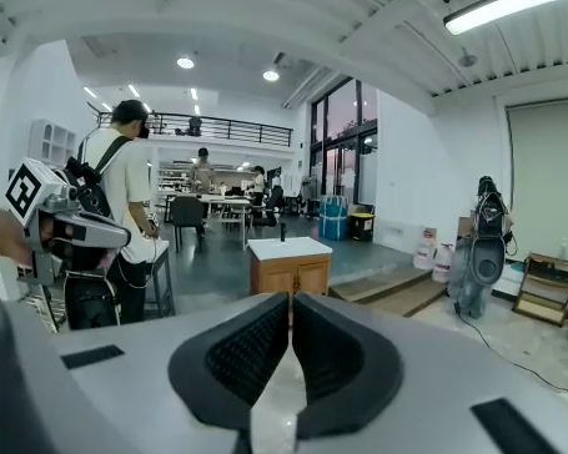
1. From this vantage point, how far off is the spot at pixel (x=236, y=150), in meters? Use a full sentence.
The camera is separated from the spot at pixel (x=236, y=150) by 6.72 metres.
2. How much further from the lens than the spot at pixel (x=249, y=284) is the spot at pixel (x=285, y=159), in meters? Use a full sentence.
The depth of the spot at pixel (x=285, y=159) exceeds that of the spot at pixel (x=249, y=284) by 5.57 metres.
3. Compute the depth of the spot at pixel (x=277, y=104) in camera coordinates. In meters, please. Use a full sentence.
Looking through the camera, the spot at pixel (x=277, y=104) is about 6.91 metres away.
4. Work out how far the spot at pixel (x=182, y=289) is from the camera's viewpoint. In meters, please. Use a full sentence.
The z-distance from the camera to the spot at pixel (x=182, y=289) is 1.62 metres.
5. What depth does the camera see the spot at pixel (x=182, y=101) at, in meters? Use a full sentence.
The camera sees the spot at pixel (x=182, y=101) at a depth of 5.84 metres.
